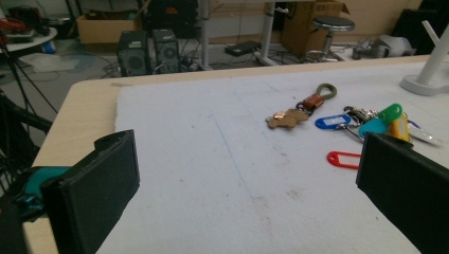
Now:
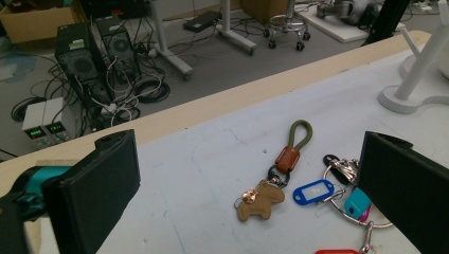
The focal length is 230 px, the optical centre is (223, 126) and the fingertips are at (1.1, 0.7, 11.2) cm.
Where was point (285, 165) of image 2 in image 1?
[310, 103]
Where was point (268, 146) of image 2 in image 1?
[297, 95]
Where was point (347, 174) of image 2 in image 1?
[363, 116]
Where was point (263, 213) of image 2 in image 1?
[289, 124]
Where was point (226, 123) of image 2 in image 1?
[263, 79]
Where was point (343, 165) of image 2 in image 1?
[361, 111]
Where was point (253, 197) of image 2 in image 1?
[282, 116]
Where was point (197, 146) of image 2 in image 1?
[239, 87]
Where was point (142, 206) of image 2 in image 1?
[192, 110]
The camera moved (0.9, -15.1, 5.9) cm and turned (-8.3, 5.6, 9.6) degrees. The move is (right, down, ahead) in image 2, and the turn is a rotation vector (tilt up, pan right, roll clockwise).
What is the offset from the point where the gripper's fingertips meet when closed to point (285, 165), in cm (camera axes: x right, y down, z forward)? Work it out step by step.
Match in image 1: (310, 103)
Lens distortion: small
Without the rotation = (310, 103) rotated by (8.3, -5.6, -9.6) degrees = (280, 58)
Shift in y = 58 − 165 = -107 px
Pixels from centre = 58 − 126 = -68 px
Depth = (focal length × move down − pixels from centre × move ahead) ÷ shift = (230 × (-15.1) − (-68) × 5.9) ÷ (-107) = (-3473 − (-401.2)) ÷ (-107) = -3071.8 ÷ (-107) = 28.7 cm
Right of the camera = (x − centre x) × depth ÷ focal length = (285 − 223) × 28.7 ÷ 230 = 7.7 cm
Down from the camera = (y − centre y) × depth ÷ focal length = (165 − 126) × 28.7 ÷ 230 = 4.9 cm
From the fingertips = (right, down, depth) − fingertips = (7.7, 4.9, 28.7) − (1.1, 0.7, 11.2) = (6.6, 4.2, 17.5) cm
Would the fingertips close on that exact spot? no
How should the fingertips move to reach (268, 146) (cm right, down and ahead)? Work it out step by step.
Match in image 1: (297, 95)
Lens distortion: small
Without the rotation = (297, 95) rotated by (8.3, -5.6, -9.6) degrees = (266, 51)
Shift in y = 51 − 146 = -95 px
Pixels from centre = 51 − 126 = -75 px
Depth = (focal length × move down − pixels from centre × move ahead) ÷ shift = (230 × (-15.1) − (-75) × 5.9) ÷ (-95) = (-3473 − (-442.5)) ÷ (-95) = -3030.5 ÷ (-95) = 31.9 cm
Right of the camera = (x − centre x) × depth ÷ focal length = (268 − 223) × 31.9 ÷ 230 = 6.2 cm
Down from the camera = (y − centre y) × depth ÷ focal length = (146 − 126) × 31.9 ÷ 230 = 2.8 cm
From the fingertips = (right, down, depth) − fingertips = (6.2, 2.8, 31.9) − (1.1, 0.7, 11.2) = (5.1, 2.1, 20.7) cm
Would the fingertips close on that exact spot? no
